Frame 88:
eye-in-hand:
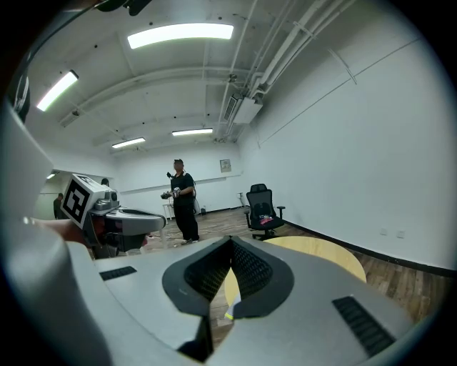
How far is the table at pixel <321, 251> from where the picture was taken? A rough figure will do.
0.4 m
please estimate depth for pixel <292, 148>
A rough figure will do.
1.8 m
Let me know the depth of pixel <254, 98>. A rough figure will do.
2.0 m
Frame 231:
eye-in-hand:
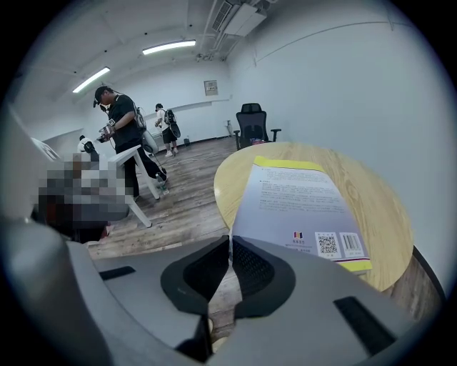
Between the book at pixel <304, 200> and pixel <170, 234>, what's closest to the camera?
The book at pixel <304, 200>
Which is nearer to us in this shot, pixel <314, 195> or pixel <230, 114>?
Pixel <314, 195>
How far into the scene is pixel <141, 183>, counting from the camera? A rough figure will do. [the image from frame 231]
1.9 m
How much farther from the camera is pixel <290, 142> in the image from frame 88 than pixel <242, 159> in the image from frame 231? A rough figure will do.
1.5 m
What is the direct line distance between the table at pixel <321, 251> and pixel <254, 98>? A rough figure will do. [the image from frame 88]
2.8 m
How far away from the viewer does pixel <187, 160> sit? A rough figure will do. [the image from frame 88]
4.2 m
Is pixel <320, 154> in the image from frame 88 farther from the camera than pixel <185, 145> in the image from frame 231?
Nope
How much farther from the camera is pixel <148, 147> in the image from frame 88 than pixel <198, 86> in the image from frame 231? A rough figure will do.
1.0 m
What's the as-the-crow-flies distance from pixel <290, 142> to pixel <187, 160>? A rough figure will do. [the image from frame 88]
3.8 m
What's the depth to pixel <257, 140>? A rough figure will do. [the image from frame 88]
3.0 m
